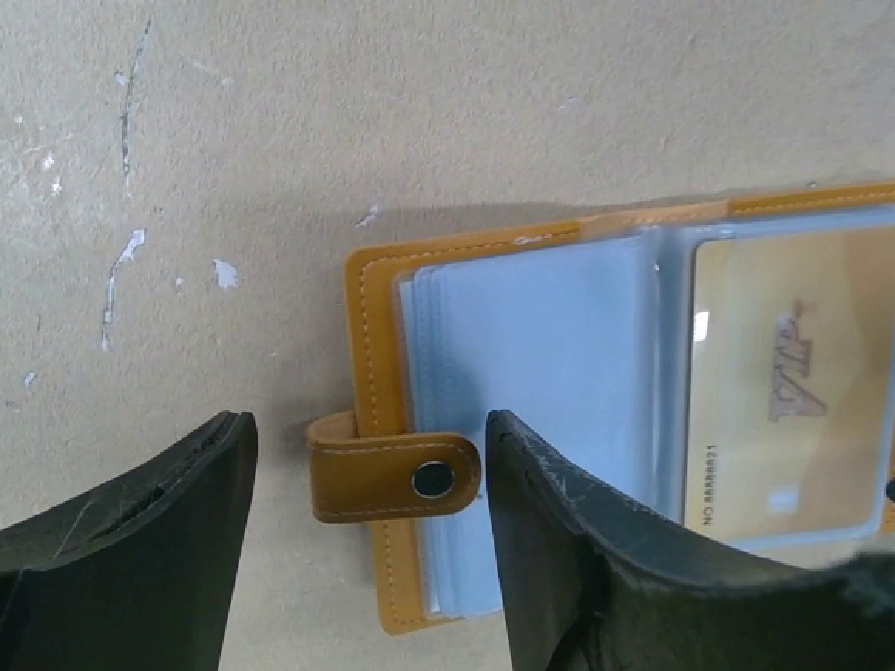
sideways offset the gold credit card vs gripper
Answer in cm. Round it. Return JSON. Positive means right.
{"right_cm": 11}
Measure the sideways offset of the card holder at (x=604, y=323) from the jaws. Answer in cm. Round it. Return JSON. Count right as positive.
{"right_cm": 6}
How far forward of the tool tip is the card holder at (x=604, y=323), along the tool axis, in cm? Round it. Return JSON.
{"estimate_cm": 3}
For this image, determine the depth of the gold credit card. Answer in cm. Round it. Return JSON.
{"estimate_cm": 17}
